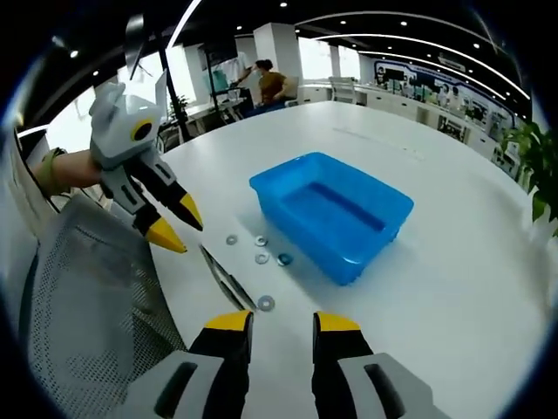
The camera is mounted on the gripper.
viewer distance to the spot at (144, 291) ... 0.182 m.
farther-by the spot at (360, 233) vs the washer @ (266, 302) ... 0.043 m.
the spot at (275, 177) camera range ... 0.241 m.
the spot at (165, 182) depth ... 0.179 m.
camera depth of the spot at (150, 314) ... 0.160 m.
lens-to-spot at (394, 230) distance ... 0.144 m.
